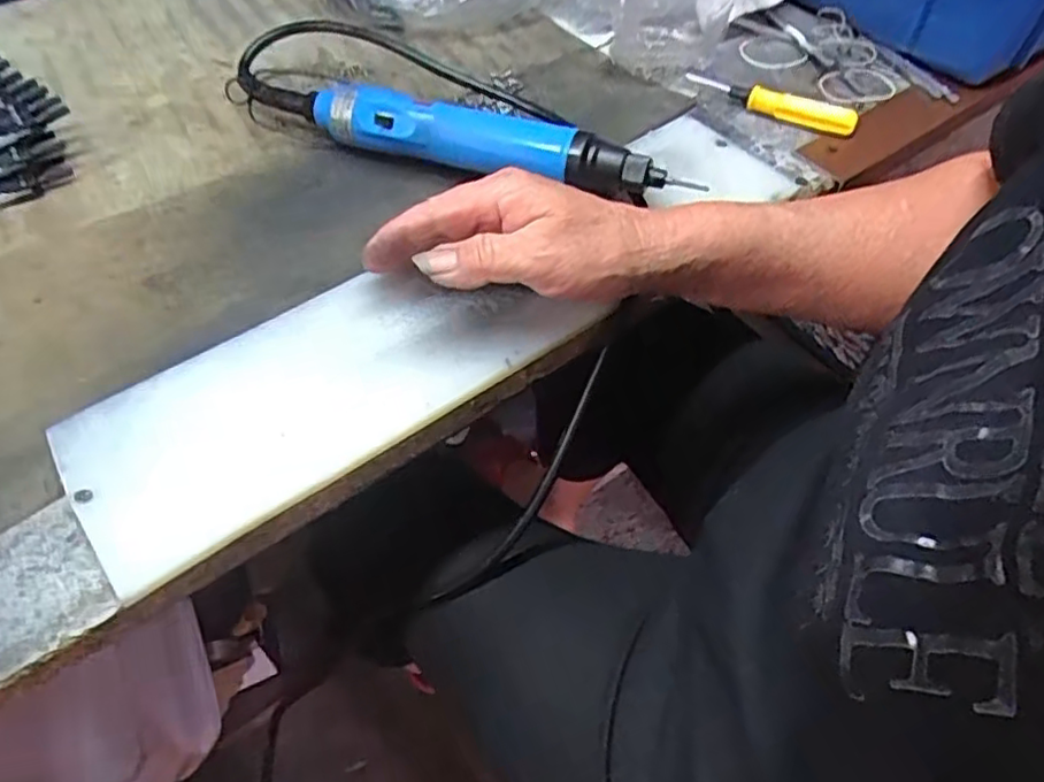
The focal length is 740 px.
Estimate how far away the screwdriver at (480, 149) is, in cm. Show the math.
Edge pixels: (309, 108), (709, 190)
Physical size across the view ≈ 23.0 cm
Size in pixels = √((709 − 309)² + (190 − 108)²) = 408 px
Depth = focal length × physical size / size in pixels = 740 × 23.0 / 408 = 41.7 cm
